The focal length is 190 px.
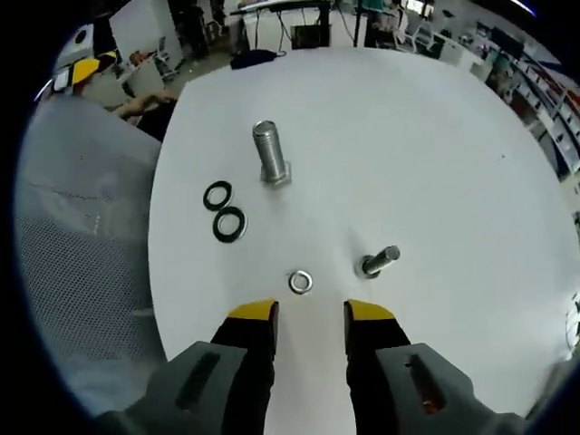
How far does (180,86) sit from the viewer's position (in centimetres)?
213.0

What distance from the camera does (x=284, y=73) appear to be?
0.989ft

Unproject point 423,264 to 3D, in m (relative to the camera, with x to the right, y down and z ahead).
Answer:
(0.108, 0.042, 0.146)

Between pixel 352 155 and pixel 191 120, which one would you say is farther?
pixel 191 120

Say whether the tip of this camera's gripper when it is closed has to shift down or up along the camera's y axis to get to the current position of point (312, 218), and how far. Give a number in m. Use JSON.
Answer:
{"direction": "up", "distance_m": 0.054}

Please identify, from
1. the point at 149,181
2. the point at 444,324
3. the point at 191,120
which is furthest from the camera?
the point at 191,120

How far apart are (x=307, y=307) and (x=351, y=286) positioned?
0.04m

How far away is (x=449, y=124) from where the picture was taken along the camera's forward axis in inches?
9.07

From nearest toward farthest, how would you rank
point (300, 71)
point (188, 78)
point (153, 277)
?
point (153, 277) → point (300, 71) → point (188, 78)

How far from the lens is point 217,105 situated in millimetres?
266

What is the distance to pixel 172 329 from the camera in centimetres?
12.9

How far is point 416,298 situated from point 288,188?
155 mm

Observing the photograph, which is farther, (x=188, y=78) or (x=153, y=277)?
(x=188, y=78)

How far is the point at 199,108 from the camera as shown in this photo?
271mm

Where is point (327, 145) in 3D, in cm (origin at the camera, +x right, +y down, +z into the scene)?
(2.7, -8.2, 20.6)

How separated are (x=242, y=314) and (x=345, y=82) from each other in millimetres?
361

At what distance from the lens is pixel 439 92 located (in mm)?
283

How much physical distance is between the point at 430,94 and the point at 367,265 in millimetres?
390

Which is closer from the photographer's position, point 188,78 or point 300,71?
point 300,71

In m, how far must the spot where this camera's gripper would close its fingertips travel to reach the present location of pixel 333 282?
0.02

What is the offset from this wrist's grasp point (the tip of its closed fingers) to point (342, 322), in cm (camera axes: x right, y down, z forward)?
(1.8, 2.6, 0.4)

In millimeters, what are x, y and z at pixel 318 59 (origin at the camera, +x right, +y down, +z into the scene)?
(35, -370, 336)

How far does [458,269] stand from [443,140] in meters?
0.19

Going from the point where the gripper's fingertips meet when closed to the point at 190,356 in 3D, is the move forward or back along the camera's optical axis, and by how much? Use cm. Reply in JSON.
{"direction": "back", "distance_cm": 7.6}

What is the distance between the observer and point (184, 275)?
0.15m

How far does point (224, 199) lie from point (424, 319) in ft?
0.72

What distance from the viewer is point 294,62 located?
1.089 feet
